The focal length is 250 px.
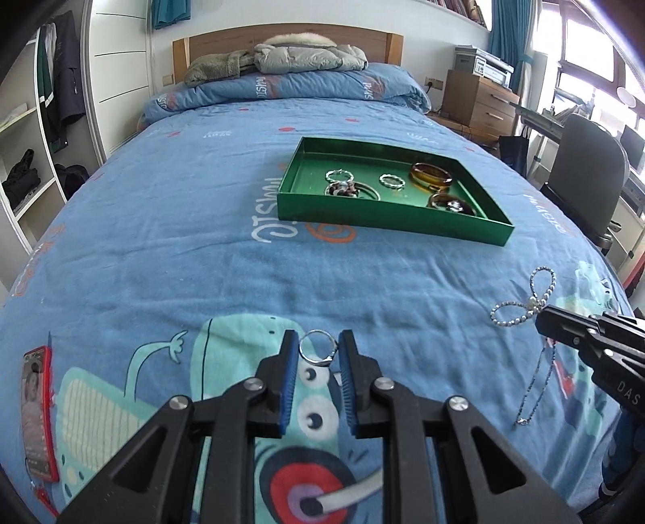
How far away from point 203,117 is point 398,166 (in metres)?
0.77

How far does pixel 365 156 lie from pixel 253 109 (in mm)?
662

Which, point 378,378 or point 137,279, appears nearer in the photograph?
point 378,378

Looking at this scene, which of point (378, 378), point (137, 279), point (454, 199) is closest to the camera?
point (378, 378)

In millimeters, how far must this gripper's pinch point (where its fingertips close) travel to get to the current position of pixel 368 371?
45

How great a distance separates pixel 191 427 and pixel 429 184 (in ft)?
1.35

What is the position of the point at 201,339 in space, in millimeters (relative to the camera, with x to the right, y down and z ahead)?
(-93, 54, 175)

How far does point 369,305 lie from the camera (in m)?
0.20

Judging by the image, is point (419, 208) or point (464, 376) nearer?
point (464, 376)

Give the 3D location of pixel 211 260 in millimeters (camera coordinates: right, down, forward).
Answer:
(-106, -11, 227)

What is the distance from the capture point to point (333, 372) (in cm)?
16.7

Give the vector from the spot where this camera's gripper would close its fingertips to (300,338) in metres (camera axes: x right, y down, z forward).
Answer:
(-0.014, 0.016, 0.053)

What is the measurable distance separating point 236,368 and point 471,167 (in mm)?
633

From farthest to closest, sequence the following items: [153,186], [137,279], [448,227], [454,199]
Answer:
[153,186], [454,199], [448,227], [137,279]

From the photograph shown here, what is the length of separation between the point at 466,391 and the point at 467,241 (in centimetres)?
18.6

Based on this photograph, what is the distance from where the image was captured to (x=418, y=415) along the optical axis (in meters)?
0.06

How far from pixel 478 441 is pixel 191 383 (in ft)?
0.58

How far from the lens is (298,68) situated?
2.984 ft

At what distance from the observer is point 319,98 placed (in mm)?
1001

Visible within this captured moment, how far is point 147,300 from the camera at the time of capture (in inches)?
7.62

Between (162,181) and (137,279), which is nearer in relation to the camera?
(137,279)

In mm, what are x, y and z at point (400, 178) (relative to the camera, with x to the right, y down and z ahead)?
(132, -152, 369)

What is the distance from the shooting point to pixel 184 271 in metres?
0.22

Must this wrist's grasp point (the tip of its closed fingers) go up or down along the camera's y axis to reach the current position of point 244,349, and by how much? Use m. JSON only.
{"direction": "down", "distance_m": 0.023}

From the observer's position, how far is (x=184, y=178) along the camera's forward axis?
356 mm

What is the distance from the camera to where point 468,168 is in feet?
1.55

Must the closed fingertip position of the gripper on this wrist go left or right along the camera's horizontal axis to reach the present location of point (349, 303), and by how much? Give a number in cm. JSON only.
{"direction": "right", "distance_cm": 2.5}
